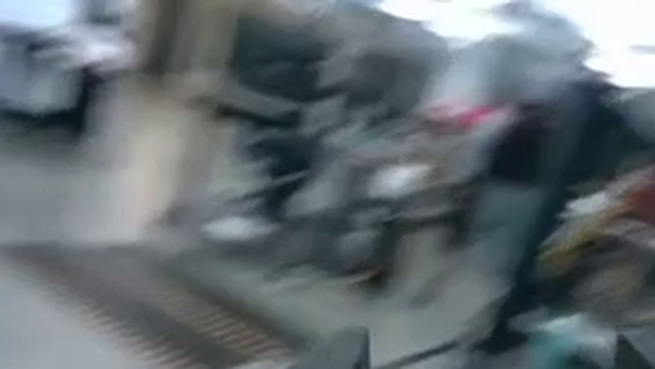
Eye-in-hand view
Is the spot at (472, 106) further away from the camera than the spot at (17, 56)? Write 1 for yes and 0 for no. 0
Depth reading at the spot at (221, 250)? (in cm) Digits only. 450
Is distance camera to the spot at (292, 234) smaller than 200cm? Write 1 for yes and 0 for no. 0
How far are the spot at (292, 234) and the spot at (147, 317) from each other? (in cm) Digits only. 163
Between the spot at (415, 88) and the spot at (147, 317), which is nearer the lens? spot at (147, 317)
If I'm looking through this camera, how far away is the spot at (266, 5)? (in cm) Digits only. 463
